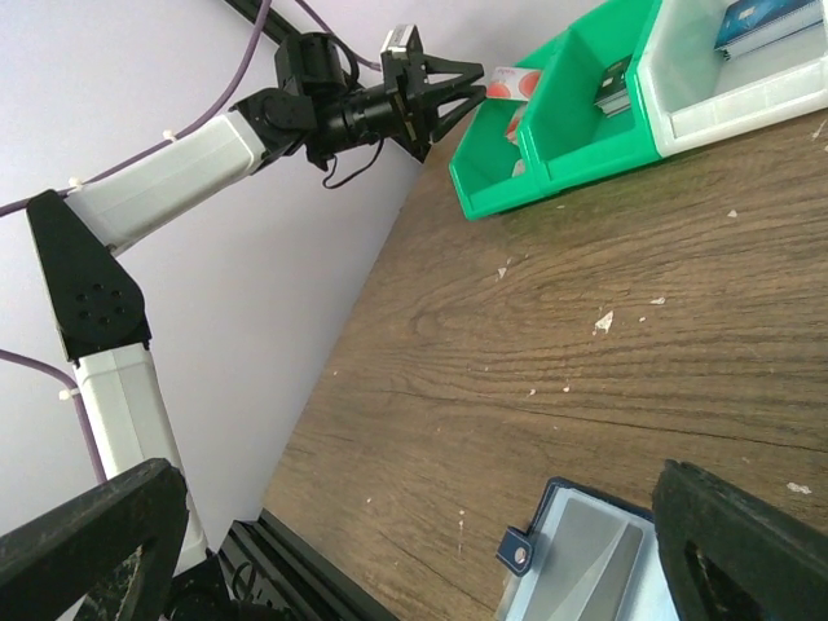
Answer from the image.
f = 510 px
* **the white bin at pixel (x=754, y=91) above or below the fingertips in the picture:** above
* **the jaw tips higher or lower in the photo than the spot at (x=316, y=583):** higher
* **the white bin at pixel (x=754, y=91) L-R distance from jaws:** 0.215 metres right
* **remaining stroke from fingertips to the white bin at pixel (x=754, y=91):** 0.281 metres
